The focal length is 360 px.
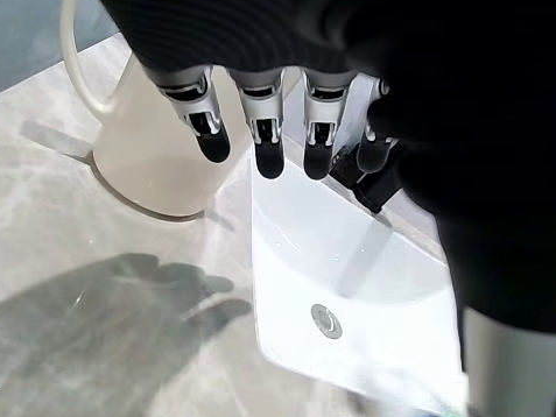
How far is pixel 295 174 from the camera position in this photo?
49.1 centimetres

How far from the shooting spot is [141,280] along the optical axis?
222 millimetres

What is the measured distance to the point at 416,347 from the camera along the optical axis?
0.528 m

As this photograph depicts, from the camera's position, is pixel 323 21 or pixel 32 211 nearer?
pixel 323 21

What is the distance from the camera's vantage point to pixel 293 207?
50.3 cm

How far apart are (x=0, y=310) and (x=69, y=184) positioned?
0.090 m

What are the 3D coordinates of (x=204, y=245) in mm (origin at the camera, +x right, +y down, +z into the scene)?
(-52, 26, 260)

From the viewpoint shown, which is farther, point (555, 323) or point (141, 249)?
point (141, 249)

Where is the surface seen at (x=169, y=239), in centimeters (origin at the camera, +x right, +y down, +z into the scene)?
(-7.4, 2.1, 25.0)

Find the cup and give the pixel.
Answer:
(152, 152)

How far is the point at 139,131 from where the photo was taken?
0.242 metres

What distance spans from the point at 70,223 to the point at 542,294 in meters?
0.238

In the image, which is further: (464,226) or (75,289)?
(75,289)

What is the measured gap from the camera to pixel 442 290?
23.92 inches

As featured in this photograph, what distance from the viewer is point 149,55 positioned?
0.091 meters

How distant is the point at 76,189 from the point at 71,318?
0.090 meters

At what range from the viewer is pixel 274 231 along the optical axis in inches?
19.85

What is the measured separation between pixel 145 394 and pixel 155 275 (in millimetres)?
68
